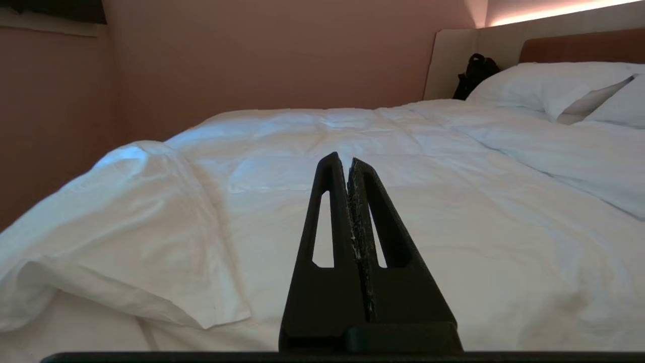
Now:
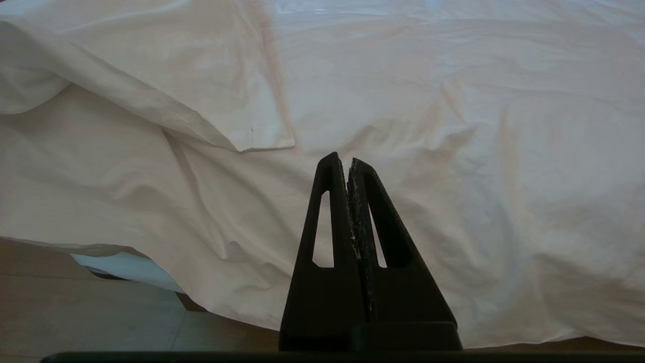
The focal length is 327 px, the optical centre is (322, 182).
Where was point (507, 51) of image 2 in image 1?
[404, 215]
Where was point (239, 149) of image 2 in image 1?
[204, 327]
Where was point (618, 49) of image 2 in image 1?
[477, 205]
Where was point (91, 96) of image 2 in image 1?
[78, 298]
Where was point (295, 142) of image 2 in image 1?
[250, 312]
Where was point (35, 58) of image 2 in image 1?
[44, 280]
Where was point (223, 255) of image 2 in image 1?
out of view
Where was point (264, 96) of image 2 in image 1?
[223, 275]
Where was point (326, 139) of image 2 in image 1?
[275, 307]
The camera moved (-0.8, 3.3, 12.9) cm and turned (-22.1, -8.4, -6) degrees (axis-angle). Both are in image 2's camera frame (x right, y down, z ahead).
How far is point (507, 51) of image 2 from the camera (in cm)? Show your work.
Match in image 1: (404, 215)
Lens distortion: small
Without the rotation = (404, 215) rotated by (22.1, 8.4, 6) degrees = (464, 97)
Shift in y = 97 - 51 = 46 px
Pixels from centre = 97 - 182 = -85 px
Depth = (focal length · move down - pixels from centre · move ahead) / shift = (327 · 3.3 - (-85) · 12.9) / 46 = (1079.1 - (-1096.5)) / 46 = 2175.6 / 46 = 47.3 cm
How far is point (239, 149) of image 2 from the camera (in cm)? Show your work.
Match in image 1: (204, 327)
Lens distortion: small
Without the rotation = (204, 327) rotated by (22.1, 8.4, 6) degrees = (257, 181)
Shift in y = 181 - 149 = 32 px
Pixels from centre = 181 - 182 = -1 px
Depth = (focal length · move down - pixels from centre · move ahead) / shift = (327 · 3.3 - (-1) · 12.9) / 32 = (1079.1 - (-12.9)) / 32 = 1092 / 32 = 34.1 cm
